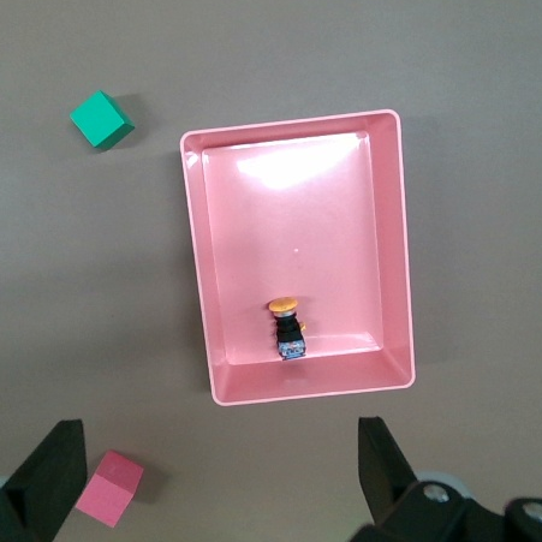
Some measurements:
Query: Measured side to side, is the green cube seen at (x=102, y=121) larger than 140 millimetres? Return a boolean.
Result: false
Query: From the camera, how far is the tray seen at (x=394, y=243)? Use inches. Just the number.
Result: 22.0
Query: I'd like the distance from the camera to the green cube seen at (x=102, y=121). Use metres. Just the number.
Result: 0.559
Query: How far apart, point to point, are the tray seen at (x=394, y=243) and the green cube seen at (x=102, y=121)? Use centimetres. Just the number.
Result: 38.1
